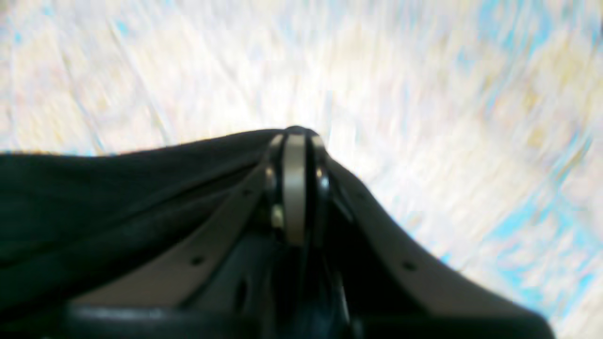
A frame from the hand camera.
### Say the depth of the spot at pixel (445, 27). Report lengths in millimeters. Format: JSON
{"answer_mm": 311}

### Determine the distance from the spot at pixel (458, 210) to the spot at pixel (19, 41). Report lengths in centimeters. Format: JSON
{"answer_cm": 63.3}

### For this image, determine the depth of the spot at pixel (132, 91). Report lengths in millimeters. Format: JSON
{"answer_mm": 322}

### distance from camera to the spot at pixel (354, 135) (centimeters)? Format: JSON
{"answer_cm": 26.8}

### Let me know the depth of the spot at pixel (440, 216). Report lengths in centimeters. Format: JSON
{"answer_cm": 23.0}

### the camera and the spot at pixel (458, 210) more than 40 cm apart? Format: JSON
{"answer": false}

